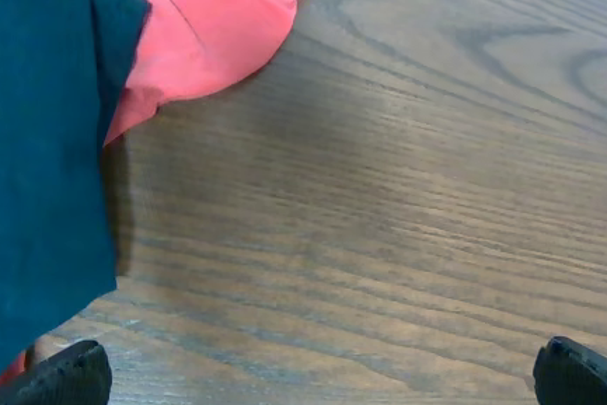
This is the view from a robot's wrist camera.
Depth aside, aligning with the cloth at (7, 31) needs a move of 15.0 cm left and 5.1 cm up.
